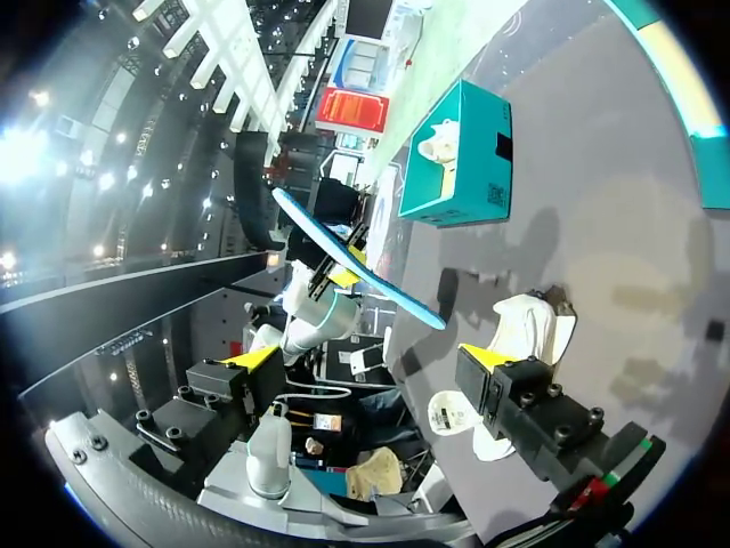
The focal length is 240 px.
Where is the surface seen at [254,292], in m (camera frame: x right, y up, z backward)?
(-3.603, -0.945, -6.942)

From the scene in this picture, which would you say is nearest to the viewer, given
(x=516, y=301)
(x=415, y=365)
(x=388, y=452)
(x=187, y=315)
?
(x=516, y=301)

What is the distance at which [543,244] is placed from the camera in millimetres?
330

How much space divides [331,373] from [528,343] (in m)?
2.219

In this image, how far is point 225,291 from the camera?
6520 mm

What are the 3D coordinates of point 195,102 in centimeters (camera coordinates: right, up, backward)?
(-435.3, 400.5, -382.5)

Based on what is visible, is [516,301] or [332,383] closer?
[516,301]

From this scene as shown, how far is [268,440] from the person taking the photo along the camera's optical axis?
15.79 inches

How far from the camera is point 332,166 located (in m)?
7.153

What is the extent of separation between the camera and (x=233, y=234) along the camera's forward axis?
695.8 centimetres

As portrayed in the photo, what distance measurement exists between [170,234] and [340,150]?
563.7cm

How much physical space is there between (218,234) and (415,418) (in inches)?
315.22

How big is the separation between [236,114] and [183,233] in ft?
12.526

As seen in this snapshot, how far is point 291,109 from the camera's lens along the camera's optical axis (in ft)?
21.776

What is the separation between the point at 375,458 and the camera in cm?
176.2

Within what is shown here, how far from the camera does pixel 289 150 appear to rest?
6839mm

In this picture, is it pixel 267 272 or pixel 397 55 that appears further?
pixel 267 272
